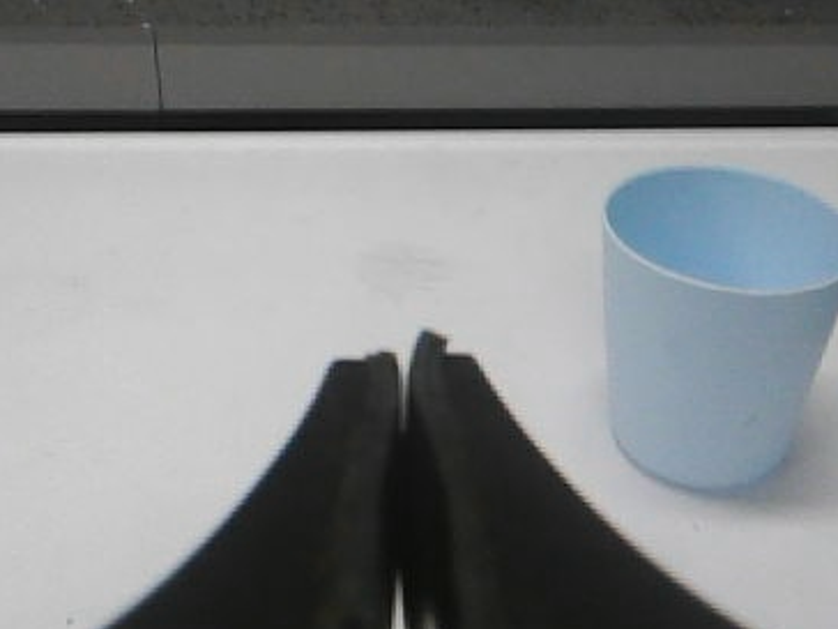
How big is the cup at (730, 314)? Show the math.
Actual size ≈ 10.4 cm
Opposite edges: (730, 169), (730, 487)
Size in pixels = 487 - 169 = 318 px
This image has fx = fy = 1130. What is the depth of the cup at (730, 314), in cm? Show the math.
Distance = focal length × actual size / size in pixels = 1130 × 10.4 / 318 = 37.0 cm
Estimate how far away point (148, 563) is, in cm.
33.0
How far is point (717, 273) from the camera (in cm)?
39.3
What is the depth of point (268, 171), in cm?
55.1
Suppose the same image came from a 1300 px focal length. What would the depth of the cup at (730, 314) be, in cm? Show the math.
Distance = focal length × actual size / size in pixels = 1300 × 10.4 / 318 = 42.5 cm
